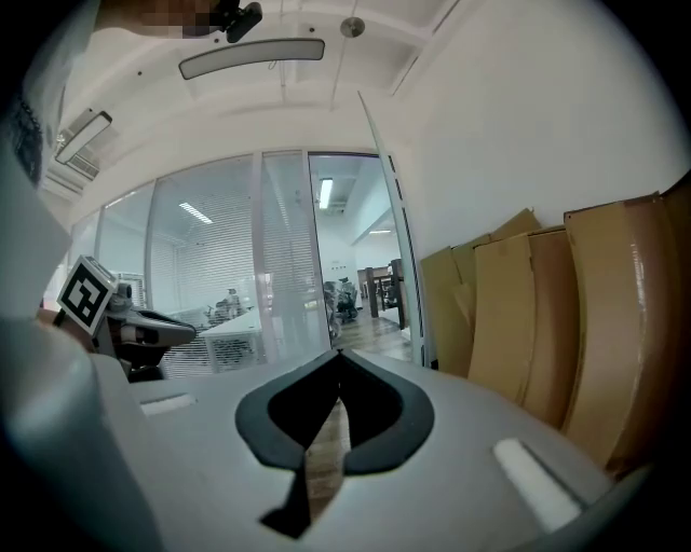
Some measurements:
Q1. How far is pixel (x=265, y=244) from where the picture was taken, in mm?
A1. 1143

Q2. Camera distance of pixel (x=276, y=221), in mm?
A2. 1175

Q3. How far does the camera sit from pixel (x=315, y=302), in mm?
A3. 1201

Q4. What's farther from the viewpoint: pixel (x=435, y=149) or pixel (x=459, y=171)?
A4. pixel (x=435, y=149)

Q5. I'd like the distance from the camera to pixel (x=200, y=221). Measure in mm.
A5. 1022

